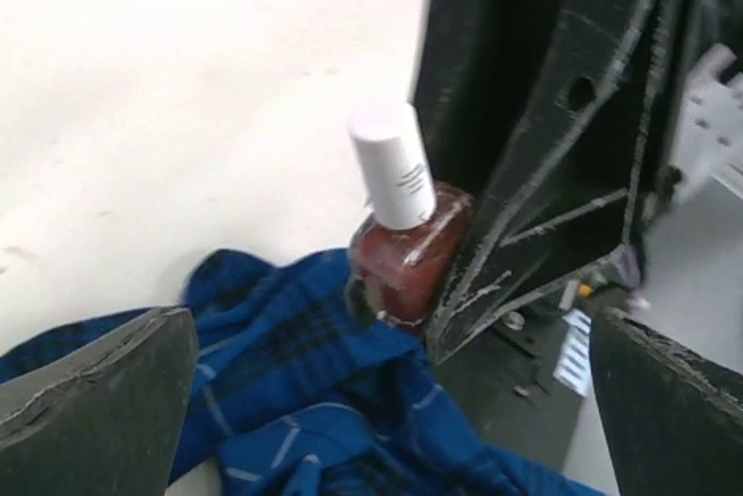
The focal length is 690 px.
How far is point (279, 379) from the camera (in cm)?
38.7
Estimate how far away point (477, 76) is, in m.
0.208
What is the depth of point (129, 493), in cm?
11.4
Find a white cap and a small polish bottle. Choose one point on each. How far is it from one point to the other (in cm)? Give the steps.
White cap: pixel (385, 129), depth ≈ 15.6 cm
Small polish bottle: pixel (409, 236), depth ≈ 17.7 cm
Difference in the image plane ≈ 2.5 cm
Depth difference = 17.7 − 15.6 = 2.1 cm
Distance = √(difference in the image plane² + depth difference²) = √(2.5² + 2.1²) = 3.3 cm
